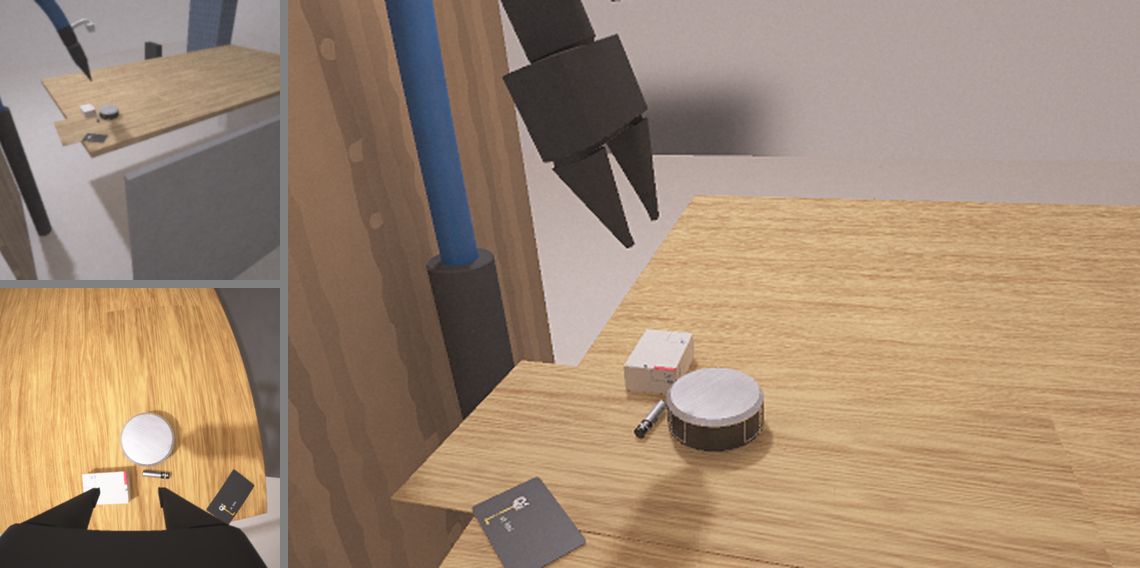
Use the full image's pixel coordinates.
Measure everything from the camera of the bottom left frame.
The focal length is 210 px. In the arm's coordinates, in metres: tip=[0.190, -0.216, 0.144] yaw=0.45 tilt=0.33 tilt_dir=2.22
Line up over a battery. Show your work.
Battery: pixel (155, 474)
Where the gripper would land: (141, 476)
Error right in the picture ≈ 0.024 m
Error up in the picture ≈ 0.004 m
Picture right, in the arm's axes = (cos(yaw), sin(yaw)) = (cos(0.45), sin(0.45)) = (0.900, 0.435)
Picture up, in the arm's axes = (-sin(yaw), cos(yaw)) = (-0.435, 0.900)
Move = error right × picture right + error up × picture up = 0.024 × (0.900, 0.435) + 0.004 × (-0.435, 0.900) = (0.020, 0.014) m
Goal = tip + move = (0.190, -0.216) + (0.020, 0.014) = (0.210, -0.202) m
Length of the move = √(0.020² + 0.014²) = 0.024 m
Already lined up (within 0.02 m)? 0.024 ≥ 0.02, so no
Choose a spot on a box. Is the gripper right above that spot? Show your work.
Box: pixel (109, 487)
Where the gripper would land: (141, 476)
Error right in the picture ≈ -0.048 m
Error up in the picture ≈ -0.015 m
Picture right, in the arm's axes = (cos(yaw), sin(yaw)) = (cos(0.45), sin(0.45)) = (0.900, 0.435)
Picture up, in the arm's axes = (-sin(yaw), cos(yaw)) = (-0.435, 0.900)
Move = error right × picture right + error up × picture up = -0.048 × (0.900, 0.435) + (-0.015) × (-0.435, 0.900) = (-0.037, -0.034) m
Goal = tip + move = (0.190, -0.216) + (-0.037, -0.034) = (0.153, -0.250) m
Length of the move = √((-0.037)² + (-0.034)²) = 0.050 m
Lined up (within 0.02 m)? 0.050 ≥ 0.02, so no
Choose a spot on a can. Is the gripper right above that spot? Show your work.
Can: pixel (146, 439)
Where the gripper would land: (141, 476)
Error right in the picture ≈ 0.012 m
Error up in the picture ≈ 0.059 m
Picture right, in the arm's axes = (cos(yaw), sin(yaw)) = (cos(0.45), sin(0.45)) = (0.900, 0.435)
Picture up, in the arm's axes = (-sin(yaw), cos(yaw)) = (-0.435, 0.900)
Move = error right × picture right + error up × picture up = 0.012 × (0.900, 0.435) + 0.059 × (-0.435, 0.900) = (-0.015, 0.058) m
Goal = tip + move = (0.190, -0.216) + (-0.015, 0.058) = (0.175, -0.158) m
Length of the move = √((-0.015)² + 0.058²) = 0.060 m
Lined up (within 0.02 m)? 0.060 ≥ 0.02, so no
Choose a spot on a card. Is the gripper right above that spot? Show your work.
Card: pixel (230, 497)
Where the gripper would land: (141, 476)
Error right in the picture ≈ 0.156 m
Error up in the picture ≈ -0.041 m
Picture right, in the arm's axes = (cos(yaw), sin(yaw)) = (cos(0.45), sin(0.45)) = (0.900, 0.435)
Picture up, in the arm's axes = (-sin(yaw), cos(yaw)) = (-0.435, 0.900)
Move = error right × picture right + error up × picture up = 0.156 × (0.900, 0.435) + (-0.041) × (-0.435, 0.900) = (0.158, 0.031) m
Goal = tip + move = (0.190, -0.216) + (0.158, 0.031) = (0.348, -0.185) m
Length of the move = √(0.158² + 0.031²) = 0.161 m
Lined up (within 0.02 m)? 0.161 ≥ 0.02, so no
